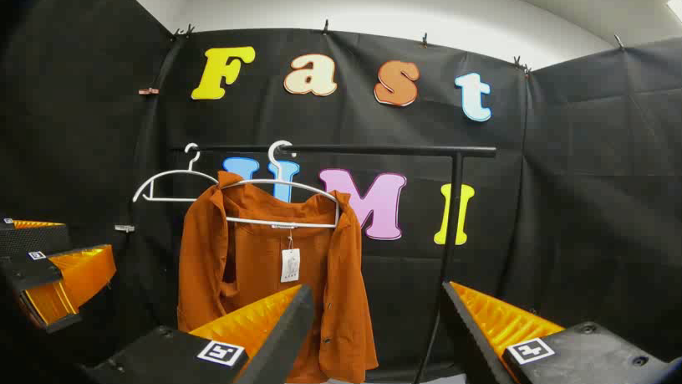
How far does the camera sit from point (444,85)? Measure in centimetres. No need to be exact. 113 centimetres or so.
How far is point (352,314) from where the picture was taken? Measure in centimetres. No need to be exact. It's 61 centimetres away.
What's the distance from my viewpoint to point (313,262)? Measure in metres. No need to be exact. That's 0.62 metres.
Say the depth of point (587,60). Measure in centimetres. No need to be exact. Somewhere near 70 centimetres.
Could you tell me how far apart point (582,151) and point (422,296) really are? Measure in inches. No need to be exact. Roughly 41 inches in a straight line.
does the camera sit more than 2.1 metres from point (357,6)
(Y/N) N.
